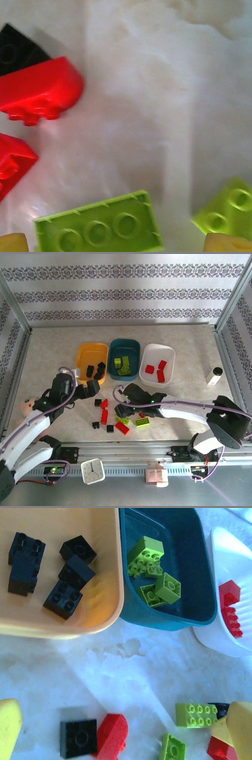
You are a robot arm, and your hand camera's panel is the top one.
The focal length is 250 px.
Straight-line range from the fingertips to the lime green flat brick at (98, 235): 1.7 inches.
